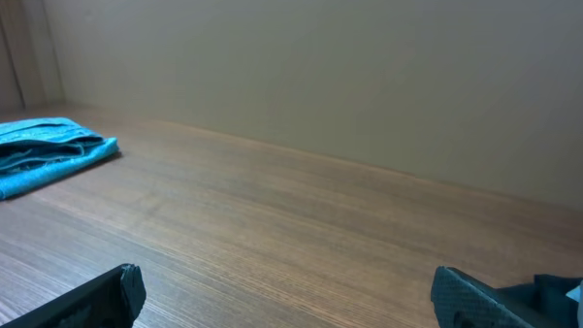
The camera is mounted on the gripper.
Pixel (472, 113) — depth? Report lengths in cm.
Around 52.5 cm.
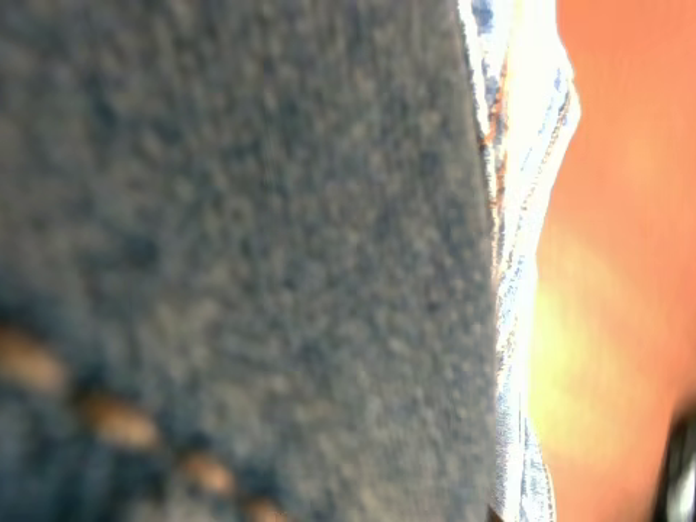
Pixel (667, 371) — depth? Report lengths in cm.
Around 43.8 cm.
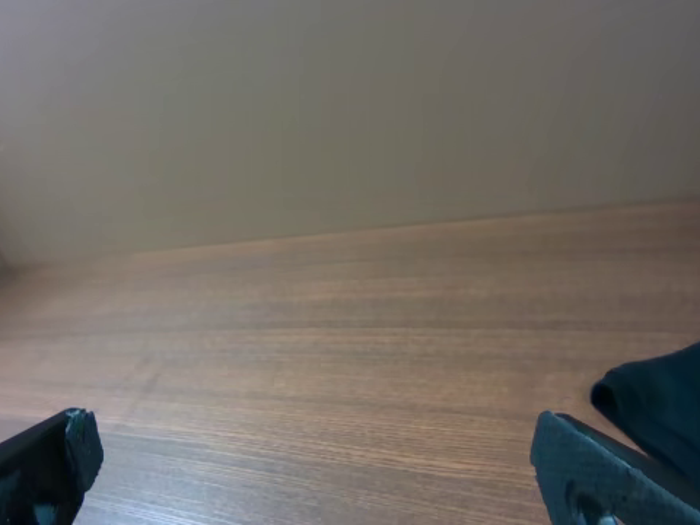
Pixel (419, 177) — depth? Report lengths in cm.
Around 60.7 cm.
